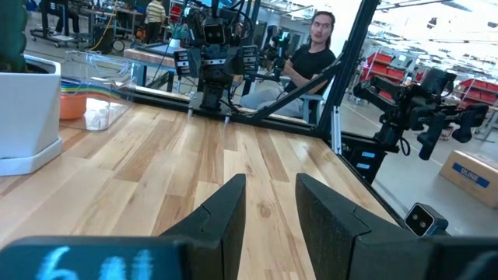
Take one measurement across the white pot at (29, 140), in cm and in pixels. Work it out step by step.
Physical size ≈ 17.3 cm
Edge pixels: (31, 56), (31, 172)
Size in pixels = 172 - 56 = 116 px
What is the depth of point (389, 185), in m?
2.75
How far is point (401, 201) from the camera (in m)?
2.47
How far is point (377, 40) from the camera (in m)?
4.36
